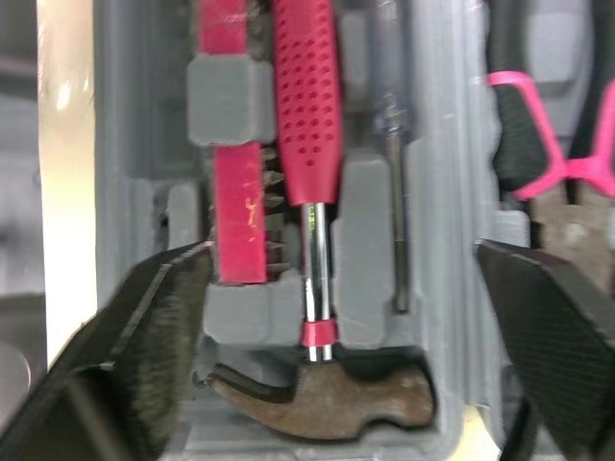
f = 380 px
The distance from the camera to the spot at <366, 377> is 13 cm.
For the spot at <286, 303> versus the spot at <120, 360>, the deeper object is the spot at <286, 303>.
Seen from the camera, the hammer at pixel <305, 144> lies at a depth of 13 cm.
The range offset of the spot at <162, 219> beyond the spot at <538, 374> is 6 cm.
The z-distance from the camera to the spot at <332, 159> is 13 cm.
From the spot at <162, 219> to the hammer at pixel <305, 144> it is 6 cm.
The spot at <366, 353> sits 13 cm from the camera.
